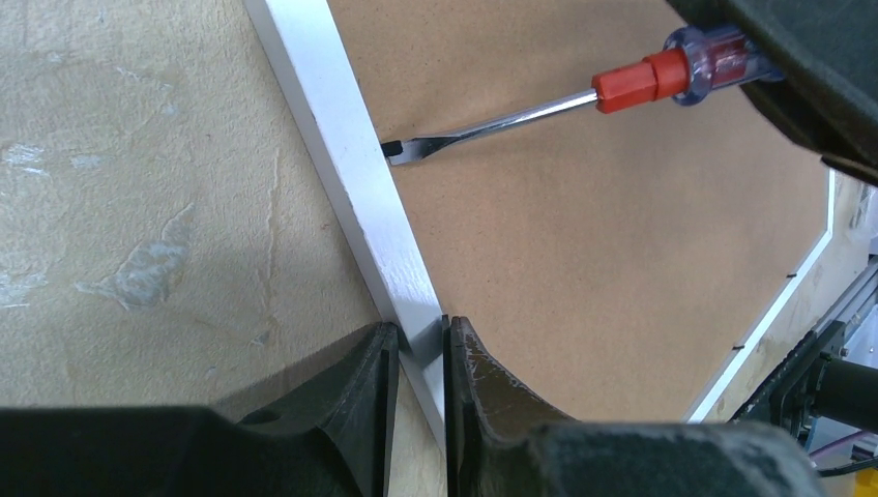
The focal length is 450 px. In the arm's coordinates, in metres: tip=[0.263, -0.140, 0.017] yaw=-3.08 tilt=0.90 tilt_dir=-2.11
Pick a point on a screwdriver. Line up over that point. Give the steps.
Screwdriver: pixel (708, 61)
Where the gripper would land: (419, 326)
Error right in the picture ≈ 0.042 m
Error up in the picture ≈ 0.078 m
Picture right, in the arm's axes = (cos(yaw), sin(yaw)) = (cos(-3.08), sin(-3.08)) = (-0.998, -0.062)
Picture up, in the arm's axes = (-sin(yaw), cos(yaw)) = (0.062, -0.998)
Move = error right × picture right + error up × picture up = 0.042 × (-0.998, -0.062) + 0.078 × (0.062, -0.998) = (-0.037, -0.080) m
New position = tip + move = (0.263, -0.140) + (-0.037, -0.080) = (0.226, -0.220) m
Length of the move = √((-0.037)² + (-0.080)²) = 0.088 m
Lined up before the move (within 0.02 m)? 0.088 ≥ 0.02, so no
